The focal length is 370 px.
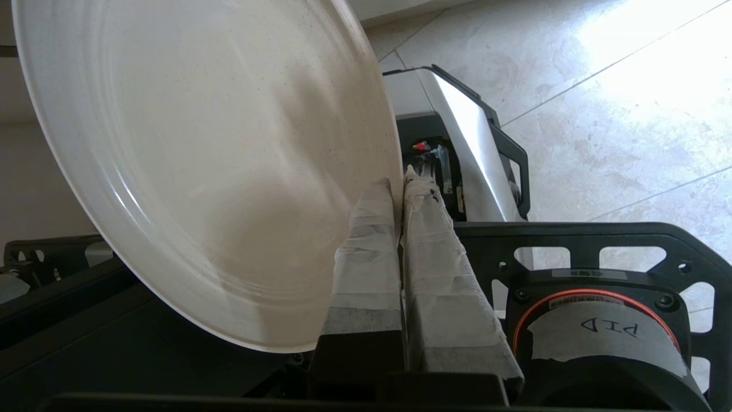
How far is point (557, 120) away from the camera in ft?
3.11

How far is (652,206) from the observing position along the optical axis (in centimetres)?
92.9

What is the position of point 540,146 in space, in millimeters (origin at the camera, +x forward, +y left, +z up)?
(983, -458, 164)

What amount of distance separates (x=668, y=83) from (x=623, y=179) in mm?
240

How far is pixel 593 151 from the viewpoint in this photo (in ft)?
3.08

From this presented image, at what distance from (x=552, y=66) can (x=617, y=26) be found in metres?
0.15

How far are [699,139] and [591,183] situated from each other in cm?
23.8

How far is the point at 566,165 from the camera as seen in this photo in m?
0.97

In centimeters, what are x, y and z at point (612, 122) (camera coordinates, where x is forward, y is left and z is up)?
(90.3, -60.1, 21.1)

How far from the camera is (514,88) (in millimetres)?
958

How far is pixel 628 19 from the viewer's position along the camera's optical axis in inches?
32.53

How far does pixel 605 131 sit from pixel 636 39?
213 millimetres

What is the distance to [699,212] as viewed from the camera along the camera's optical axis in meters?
0.90

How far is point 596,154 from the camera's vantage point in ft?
3.08
